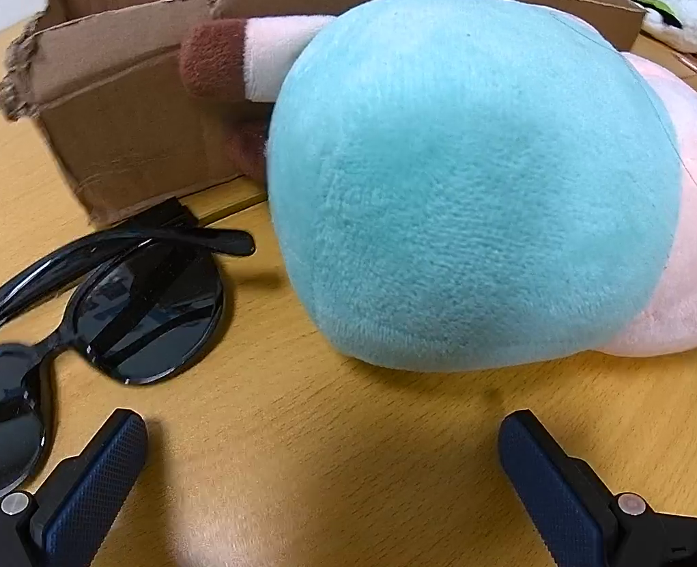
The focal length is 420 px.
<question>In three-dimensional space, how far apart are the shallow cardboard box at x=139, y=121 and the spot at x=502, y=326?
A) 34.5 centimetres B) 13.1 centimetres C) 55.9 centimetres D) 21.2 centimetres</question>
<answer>B</answer>
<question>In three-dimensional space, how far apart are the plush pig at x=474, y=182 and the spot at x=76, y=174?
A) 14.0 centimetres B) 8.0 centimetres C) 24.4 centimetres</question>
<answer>A</answer>
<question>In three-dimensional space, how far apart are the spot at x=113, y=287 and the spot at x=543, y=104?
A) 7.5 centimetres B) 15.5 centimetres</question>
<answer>B</answer>
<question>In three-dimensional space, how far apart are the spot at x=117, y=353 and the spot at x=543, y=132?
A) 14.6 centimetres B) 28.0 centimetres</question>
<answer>A</answer>
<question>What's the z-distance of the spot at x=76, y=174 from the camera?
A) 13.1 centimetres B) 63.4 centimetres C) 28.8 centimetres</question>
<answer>A</answer>
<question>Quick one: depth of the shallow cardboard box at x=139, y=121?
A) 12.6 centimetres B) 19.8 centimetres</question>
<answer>A</answer>
